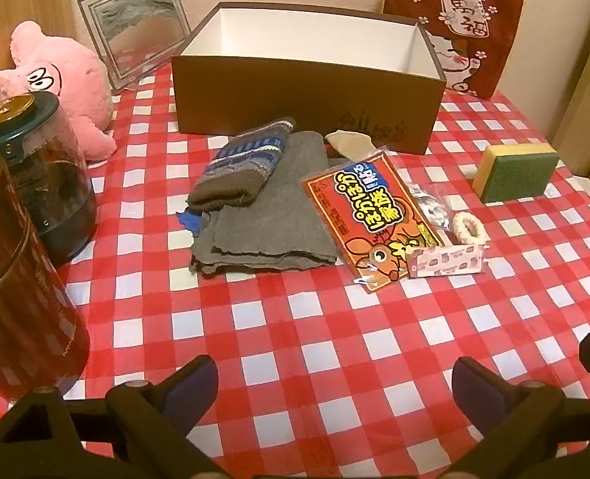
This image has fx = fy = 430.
Operator: Depth to the grey folded cloth at (263,216), please. Reply in plain English.
Robot: From where the picture was taken, the grey folded cloth at (263,216) is about 426 millimeters away.
Operator: Compare the depth of the open brown box at (303,96) and the red heat-pack packet at (371,216). Which is farther? Reply in plain English.
Robot: Comparing how far the open brown box at (303,96) and the red heat-pack packet at (371,216) are from the camera, the farther is the open brown box.
Operator: the camera and the green-yellow sponge at (516,170) more than 950 millimeters apart? Yes or no?
Robot: No
Operator: From the camera's point of view, how much farther is the point at (295,15) than the white scrunchie at (469,228)? Reply in plain English.
Robot: Depth-wise, the point at (295,15) exceeds the white scrunchie at (469,228) by 192 millimeters.
Operator: Tell me which of the red cat cushion at (454,34) and the point at (474,297) is more distant from the lens. Reply in plain English.
Robot: Comparing how far the red cat cushion at (454,34) and the point at (474,297) are from the camera, the farther is the red cat cushion at (454,34).
Operator: how much farther is the point at (410,144) compared to the point at (86,395)
Reply in plain English.
Robot: The point at (410,144) is farther from the camera than the point at (86,395) by 236 millimeters.
Operator: Measure how far the green-yellow sponge at (516,170) and the open brown box at (303,96) are from each other. Reply in plain English.
Robot: From the green-yellow sponge at (516,170) to the open brown box at (303,96) it is 285 millimeters.
Operator: Depth of the knitted sock at (246,165) from the viewer? Reply in plain English.
Robot: The estimated depth of the knitted sock at (246,165) from the camera is 436 millimeters.
